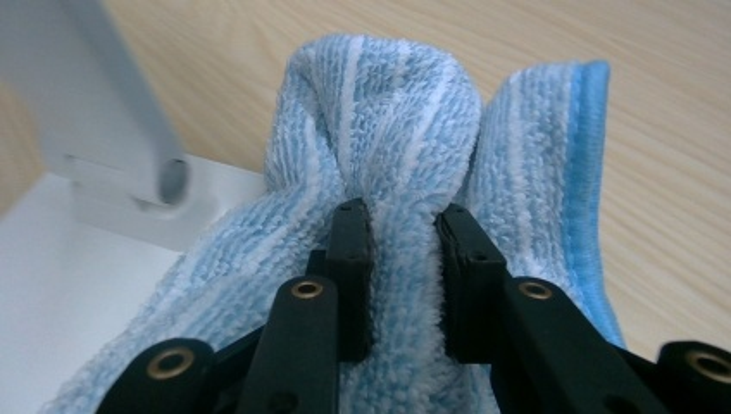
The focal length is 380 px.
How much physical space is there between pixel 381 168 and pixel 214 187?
0.088 metres

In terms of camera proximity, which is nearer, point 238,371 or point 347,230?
point 238,371

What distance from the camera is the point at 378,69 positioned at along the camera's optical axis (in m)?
0.098

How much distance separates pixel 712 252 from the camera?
15.0 cm

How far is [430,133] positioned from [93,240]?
0.419ft

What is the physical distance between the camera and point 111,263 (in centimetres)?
13.3

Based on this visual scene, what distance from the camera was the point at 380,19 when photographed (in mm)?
232

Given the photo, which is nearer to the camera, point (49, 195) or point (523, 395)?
point (523, 395)

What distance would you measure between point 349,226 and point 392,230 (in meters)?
0.011

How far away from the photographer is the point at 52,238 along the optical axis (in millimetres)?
137

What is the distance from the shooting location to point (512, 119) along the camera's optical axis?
0.101 m

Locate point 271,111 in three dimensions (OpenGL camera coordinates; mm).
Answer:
(-45, 47, -181)

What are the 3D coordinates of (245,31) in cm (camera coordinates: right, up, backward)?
(-6.9, 10.2, -21.6)

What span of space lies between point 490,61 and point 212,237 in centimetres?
18.7

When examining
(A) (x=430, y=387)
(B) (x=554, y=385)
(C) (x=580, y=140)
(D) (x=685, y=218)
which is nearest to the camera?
(B) (x=554, y=385)

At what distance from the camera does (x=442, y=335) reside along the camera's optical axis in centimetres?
7.7

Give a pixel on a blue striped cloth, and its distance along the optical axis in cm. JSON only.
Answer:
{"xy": [388, 111], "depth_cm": 9.9}

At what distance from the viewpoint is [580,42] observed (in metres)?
0.232
